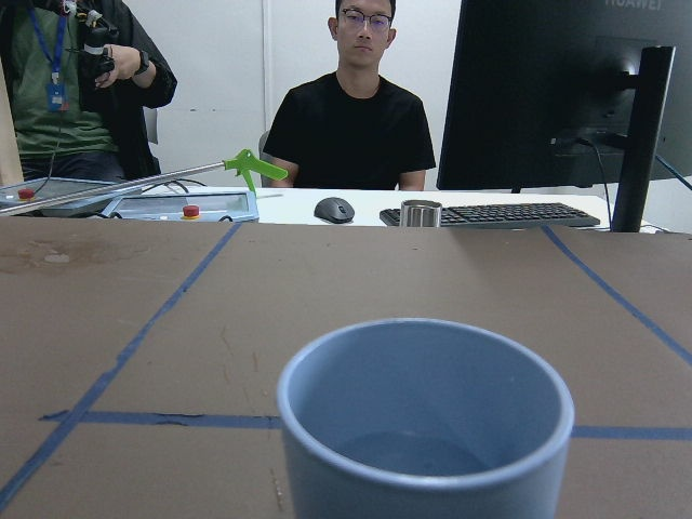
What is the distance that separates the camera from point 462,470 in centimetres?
16.7

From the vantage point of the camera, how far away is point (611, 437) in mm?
276

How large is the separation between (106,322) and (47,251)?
0.21 meters

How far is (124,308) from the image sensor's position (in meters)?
0.42

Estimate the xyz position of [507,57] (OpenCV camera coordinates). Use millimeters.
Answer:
(214, -267, 668)

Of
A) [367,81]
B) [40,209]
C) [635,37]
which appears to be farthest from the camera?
[367,81]

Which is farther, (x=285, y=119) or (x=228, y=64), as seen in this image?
(x=228, y=64)

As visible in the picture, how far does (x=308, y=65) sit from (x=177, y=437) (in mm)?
2362

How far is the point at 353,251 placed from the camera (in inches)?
22.26

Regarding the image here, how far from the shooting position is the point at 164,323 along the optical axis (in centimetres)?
39.1

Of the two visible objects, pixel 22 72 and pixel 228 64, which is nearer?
pixel 22 72

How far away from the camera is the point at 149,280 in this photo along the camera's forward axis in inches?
18.62

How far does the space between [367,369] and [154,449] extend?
6.06 inches

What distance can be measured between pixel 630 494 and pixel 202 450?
0.21 metres

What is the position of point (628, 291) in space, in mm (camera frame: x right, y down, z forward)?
(265, 32, 470)

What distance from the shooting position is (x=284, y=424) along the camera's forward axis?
0.14 metres

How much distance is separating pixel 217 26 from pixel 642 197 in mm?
2168

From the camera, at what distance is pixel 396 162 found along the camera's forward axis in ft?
5.09

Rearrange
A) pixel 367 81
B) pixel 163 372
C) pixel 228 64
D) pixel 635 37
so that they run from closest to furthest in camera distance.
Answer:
pixel 163 372 → pixel 635 37 → pixel 367 81 → pixel 228 64

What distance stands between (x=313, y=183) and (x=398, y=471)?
1438 mm

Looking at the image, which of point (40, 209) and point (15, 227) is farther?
point (40, 209)

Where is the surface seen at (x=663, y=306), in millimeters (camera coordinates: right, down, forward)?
(279, 43, 440)

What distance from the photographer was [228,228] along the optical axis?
2.082 ft
